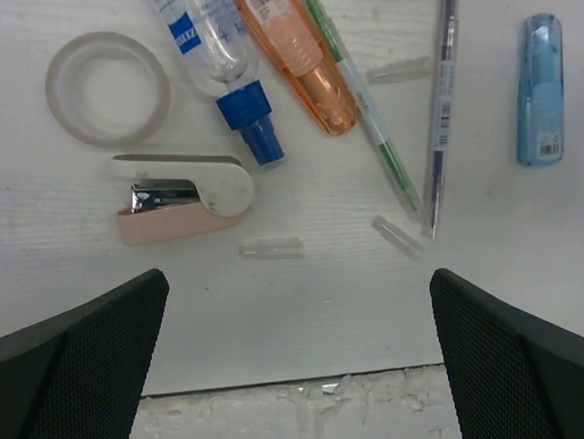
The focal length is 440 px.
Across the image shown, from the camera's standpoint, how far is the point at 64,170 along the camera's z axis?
21.9 cm

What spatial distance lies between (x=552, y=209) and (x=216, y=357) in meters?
0.23

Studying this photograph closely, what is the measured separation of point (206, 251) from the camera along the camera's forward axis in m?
0.24

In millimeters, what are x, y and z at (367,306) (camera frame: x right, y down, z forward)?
(46, 53, 266)

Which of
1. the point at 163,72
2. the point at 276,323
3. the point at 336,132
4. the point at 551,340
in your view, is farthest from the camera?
the point at 276,323

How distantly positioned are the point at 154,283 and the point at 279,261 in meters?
0.11

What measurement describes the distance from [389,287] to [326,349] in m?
0.05

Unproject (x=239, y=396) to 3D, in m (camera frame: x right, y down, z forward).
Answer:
(-0.031, 0.105, 0.260)

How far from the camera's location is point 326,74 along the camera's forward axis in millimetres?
221

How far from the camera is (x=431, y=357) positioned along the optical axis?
28.5 centimetres

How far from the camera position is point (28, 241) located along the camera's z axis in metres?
0.22

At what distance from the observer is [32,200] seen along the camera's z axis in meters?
0.22

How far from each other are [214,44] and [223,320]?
144mm

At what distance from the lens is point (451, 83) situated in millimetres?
240

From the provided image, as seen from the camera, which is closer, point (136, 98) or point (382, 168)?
point (136, 98)

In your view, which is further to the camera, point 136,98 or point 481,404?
point 136,98

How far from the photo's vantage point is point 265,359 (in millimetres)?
262

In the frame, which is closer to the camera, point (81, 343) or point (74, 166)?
point (81, 343)

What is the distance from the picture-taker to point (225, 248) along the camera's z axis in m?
0.24

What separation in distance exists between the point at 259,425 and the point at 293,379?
0.03 meters

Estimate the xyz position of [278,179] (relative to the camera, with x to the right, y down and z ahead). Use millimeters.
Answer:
(-7, -21, 239)

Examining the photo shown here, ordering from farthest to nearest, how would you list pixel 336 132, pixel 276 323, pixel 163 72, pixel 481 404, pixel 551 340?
pixel 276 323, pixel 336 132, pixel 163 72, pixel 481 404, pixel 551 340
